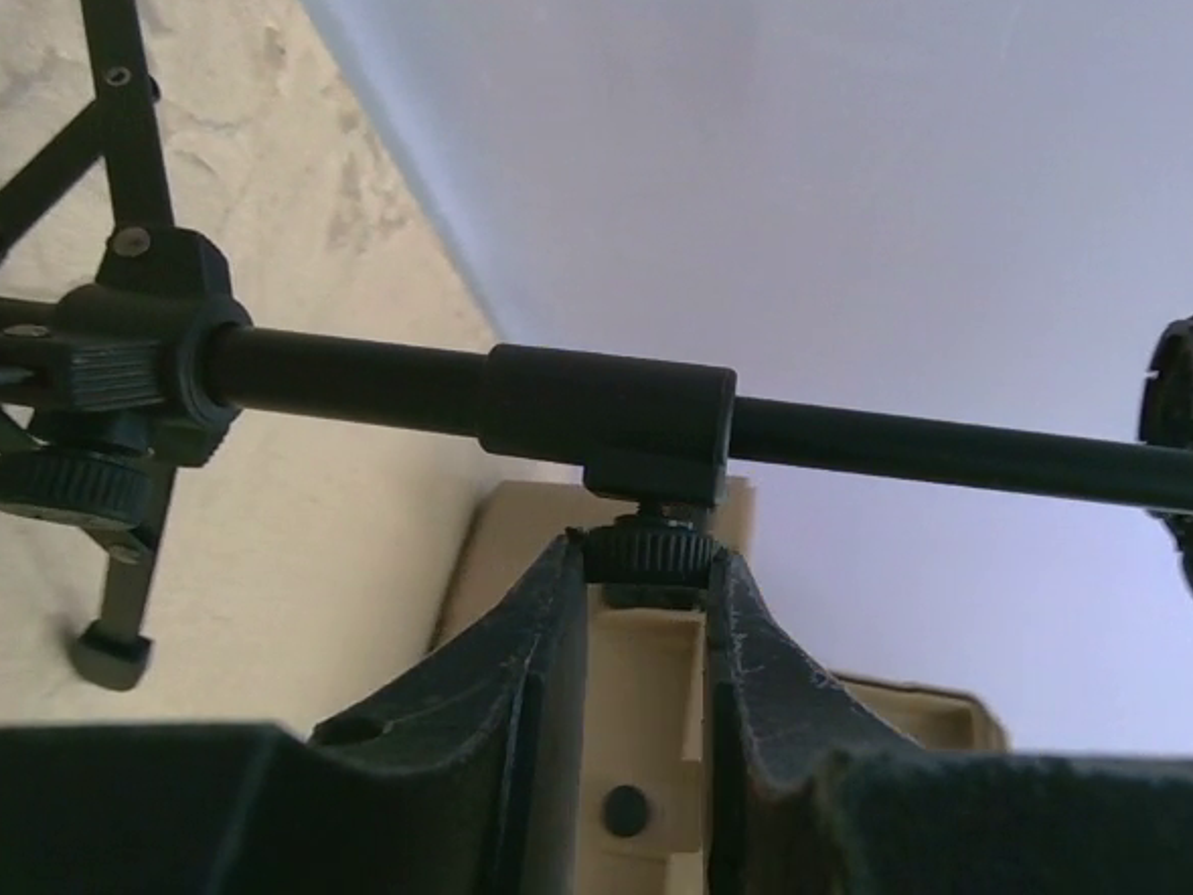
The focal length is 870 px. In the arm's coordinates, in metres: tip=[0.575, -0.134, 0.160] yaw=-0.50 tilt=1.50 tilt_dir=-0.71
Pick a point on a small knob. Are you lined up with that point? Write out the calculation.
Small knob: pixel (77, 489)
Spot straight below the gripper: left of the picture
Gap right in the picture ≈ -0.003 m
Gap up in the picture ≈ 0.019 m
Picture right, in the arm's axes = (cos(yaw), sin(yaw)) = (cos(-0.50), sin(-0.50)) = (0.878, -0.479)
Picture up, in the arm's axes = (-sin(yaw), cos(yaw)) = (0.479, 0.878)
Move = gap right * picture right + gap up * picture up = -0.003 * (0.878, -0.479) + 0.019 * (0.479, 0.878) = (0.006, 0.018) m
New position = tip + move = (0.575, -0.134) + (0.006, 0.018) = (0.581, -0.116) m
Length of the move = sqrt(0.006^2 + 0.018^2) = 0.019 m
Lined up (within 0.02 m)? 0.019 < 0.02, so yes
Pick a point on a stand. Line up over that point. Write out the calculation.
Stand: pixel (90, 359)
Spot straight below the gripper: left of the picture
Gap right in the picture ≈ 0.010 m
Gap up in the picture ≈ 0.036 m
Picture right, in the arm's axes = (cos(yaw), sin(yaw)) = (cos(-0.50), sin(-0.50)) = (0.878, -0.479)
Picture up, in the arm's axes = (-sin(yaw), cos(yaw)) = (0.479, 0.878)
Move = gap right * picture right + gap up * picture up = 0.010 * (0.878, -0.479) + 0.036 * (0.479, 0.878) = (0.026, 0.027) m
New position = tip + move = (0.575, -0.134) + (0.026, 0.027) = (0.601, -0.107) m
Length of the move = sqrt(0.026^2 + 0.027^2) = 0.037 m
Lined up before the move (within 0.02 m)? 0.037 >= 0.02, so no
